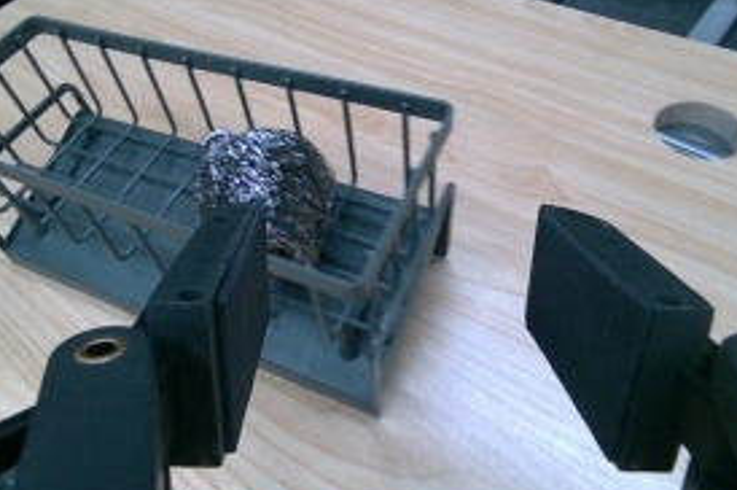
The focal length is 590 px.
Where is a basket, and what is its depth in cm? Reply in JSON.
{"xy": [33, 122], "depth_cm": 31.6}
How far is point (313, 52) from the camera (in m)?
0.43
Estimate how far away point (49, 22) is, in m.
0.30
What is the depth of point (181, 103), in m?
0.41
